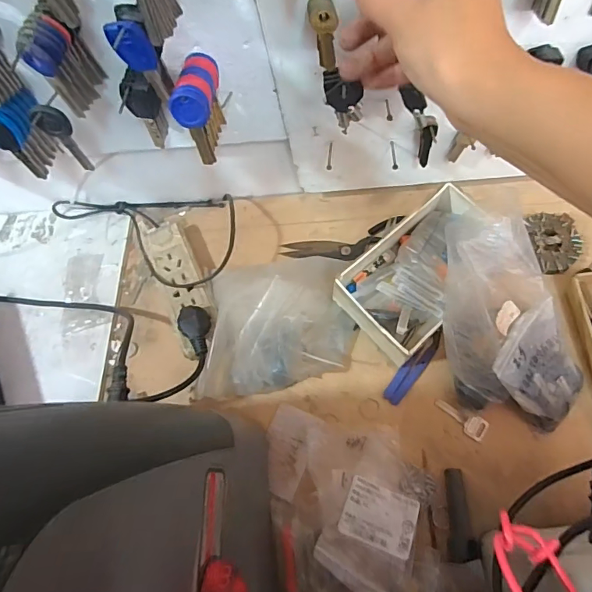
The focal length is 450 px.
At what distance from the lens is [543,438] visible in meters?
0.463

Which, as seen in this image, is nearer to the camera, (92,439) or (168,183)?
(92,439)

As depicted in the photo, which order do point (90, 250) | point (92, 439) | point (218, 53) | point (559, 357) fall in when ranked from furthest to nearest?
point (90, 250)
point (559, 357)
point (218, 53)
point (92, 439)

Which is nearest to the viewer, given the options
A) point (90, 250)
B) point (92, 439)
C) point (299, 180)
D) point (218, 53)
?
point (92, 439)

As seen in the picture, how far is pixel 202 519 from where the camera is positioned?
310mm

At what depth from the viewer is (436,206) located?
54.2 cm

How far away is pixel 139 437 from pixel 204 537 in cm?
8.8

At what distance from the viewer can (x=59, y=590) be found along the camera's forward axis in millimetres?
180

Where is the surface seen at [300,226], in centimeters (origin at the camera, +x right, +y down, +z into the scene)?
(0.9, -9.5, 59.8)

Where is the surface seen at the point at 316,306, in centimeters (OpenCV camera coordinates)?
(2.6, 1.1, 51.8)

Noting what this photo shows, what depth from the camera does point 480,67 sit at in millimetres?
176

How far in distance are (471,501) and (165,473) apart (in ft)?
1.043

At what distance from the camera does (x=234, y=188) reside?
603 millimetres

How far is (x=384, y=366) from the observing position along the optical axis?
1.675ft

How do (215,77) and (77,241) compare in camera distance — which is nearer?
(215,77)

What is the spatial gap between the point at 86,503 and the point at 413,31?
0.813ft

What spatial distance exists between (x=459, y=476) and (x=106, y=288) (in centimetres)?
46.4

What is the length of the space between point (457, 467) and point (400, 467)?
0.058 m

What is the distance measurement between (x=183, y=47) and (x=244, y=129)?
0.113 m

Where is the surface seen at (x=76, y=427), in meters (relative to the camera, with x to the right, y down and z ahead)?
(-0.105, 0.062, 0.240)

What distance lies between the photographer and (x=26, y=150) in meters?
0.434

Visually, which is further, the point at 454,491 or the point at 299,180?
the point at 299,180

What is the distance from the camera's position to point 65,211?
645 mm
